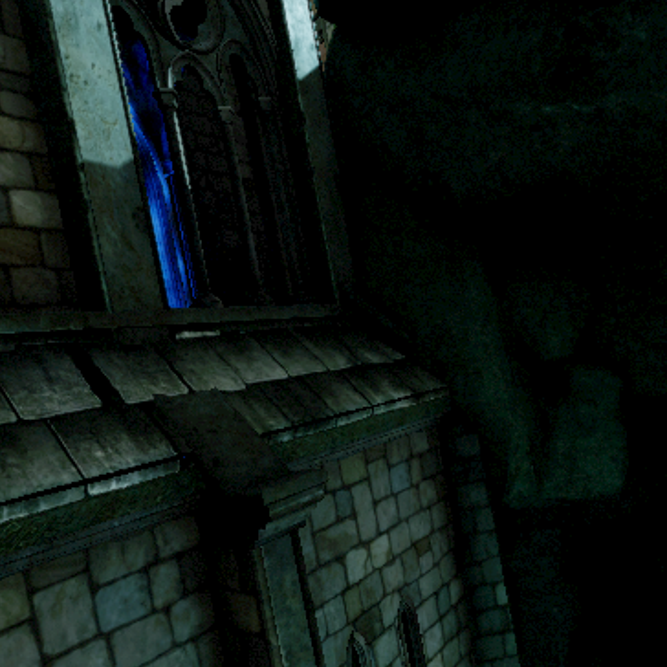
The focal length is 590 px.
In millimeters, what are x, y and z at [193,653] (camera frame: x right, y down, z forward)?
(-1062, 2440, 4095)

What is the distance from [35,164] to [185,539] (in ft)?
11.3

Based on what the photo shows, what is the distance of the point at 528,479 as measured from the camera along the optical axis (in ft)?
24.3

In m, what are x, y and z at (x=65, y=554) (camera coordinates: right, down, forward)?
(-1.73, 1.43, 3.50)

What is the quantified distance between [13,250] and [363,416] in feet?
11.7

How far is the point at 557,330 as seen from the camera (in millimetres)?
7333

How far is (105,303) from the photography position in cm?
488

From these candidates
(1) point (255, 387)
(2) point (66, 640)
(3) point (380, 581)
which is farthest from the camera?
(3) point (380, 581)

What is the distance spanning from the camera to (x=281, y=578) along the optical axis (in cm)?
423

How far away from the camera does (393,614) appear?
6.08 meters

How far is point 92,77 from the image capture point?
17.4ft

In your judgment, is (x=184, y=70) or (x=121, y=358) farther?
(x=184, y=70)

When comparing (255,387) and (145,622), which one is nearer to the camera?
(145,622)

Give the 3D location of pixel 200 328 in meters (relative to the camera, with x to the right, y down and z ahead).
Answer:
(-1.29, -0.01, 5.67)

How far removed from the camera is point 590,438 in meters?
7.51

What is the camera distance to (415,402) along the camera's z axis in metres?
6.88

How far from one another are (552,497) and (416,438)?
2009mm

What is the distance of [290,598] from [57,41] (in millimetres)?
4892

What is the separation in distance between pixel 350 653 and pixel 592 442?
411cm

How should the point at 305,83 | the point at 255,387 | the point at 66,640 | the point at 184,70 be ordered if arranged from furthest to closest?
the point at 184,70 → the point at 305,83 → the point at 255,387 → the point at 66,640

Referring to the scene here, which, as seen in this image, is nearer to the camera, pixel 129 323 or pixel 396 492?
pixel 129 323

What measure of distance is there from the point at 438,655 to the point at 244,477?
13.5 feet

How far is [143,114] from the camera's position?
946 centimetres
